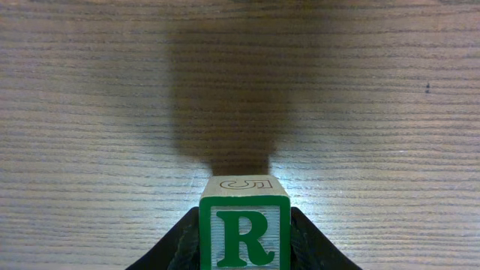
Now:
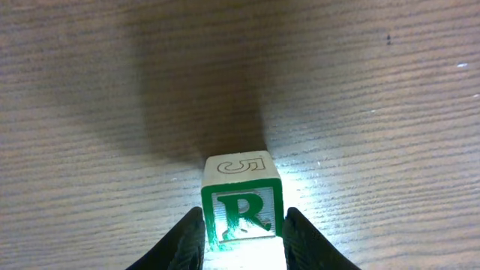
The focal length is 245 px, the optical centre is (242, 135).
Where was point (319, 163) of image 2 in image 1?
[341, 192]
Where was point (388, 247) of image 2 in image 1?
out of view
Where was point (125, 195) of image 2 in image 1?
[150, 191]
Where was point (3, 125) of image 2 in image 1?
[50, 105]
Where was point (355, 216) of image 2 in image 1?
[365, 248]
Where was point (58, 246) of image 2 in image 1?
[74, 229]
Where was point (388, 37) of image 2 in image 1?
[428, 86]
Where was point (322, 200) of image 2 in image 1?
[337, 228]
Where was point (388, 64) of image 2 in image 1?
[423, 110]
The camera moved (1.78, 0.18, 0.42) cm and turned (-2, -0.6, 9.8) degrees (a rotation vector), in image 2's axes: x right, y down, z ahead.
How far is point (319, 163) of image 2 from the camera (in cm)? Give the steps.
Same point in image 1: (341, 192)
Lens distortion: small
Corrected for the turn = (341, 192) rotated by (2, 0.6, -9.8) degrees = (351, 166)
Disparity in x = 351 − 319 = 32 px
Pixels from centre = 351 − 242 = 109 px
Depth = (focal length × move right − pixels from centre × move ahead) ÷ disparity = (245 × 1.78 − 109 × 0.42) ÷ 32 = (436.1 − 45.78) ÷ 32 = 390.32 ÷ 32 = 12.2 cm
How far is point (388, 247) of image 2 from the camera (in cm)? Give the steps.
Same point in image 1: out of view, so can't triangulate
Depth by eye ≈ 13.7 cm
